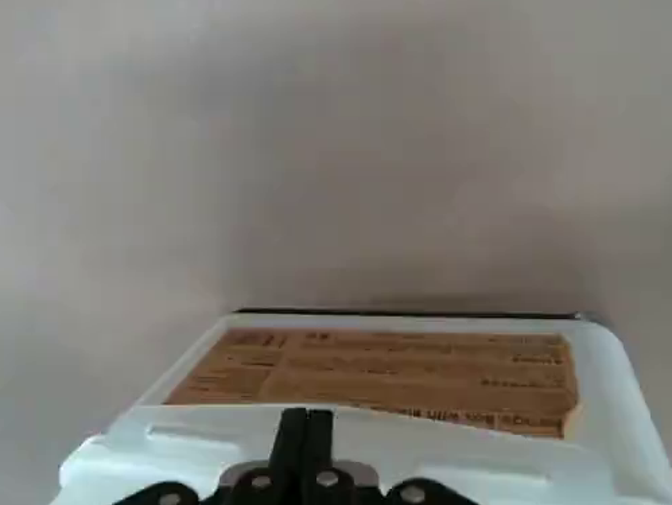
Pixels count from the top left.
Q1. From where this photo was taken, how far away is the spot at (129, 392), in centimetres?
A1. 33.6 centimetres.

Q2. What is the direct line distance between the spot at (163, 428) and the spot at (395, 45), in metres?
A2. 0.162 metres.

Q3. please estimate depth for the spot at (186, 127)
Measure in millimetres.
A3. 240 millimetres.

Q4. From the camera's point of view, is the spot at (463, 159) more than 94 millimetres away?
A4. Yes.

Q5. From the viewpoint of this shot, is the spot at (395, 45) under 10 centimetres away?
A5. No.

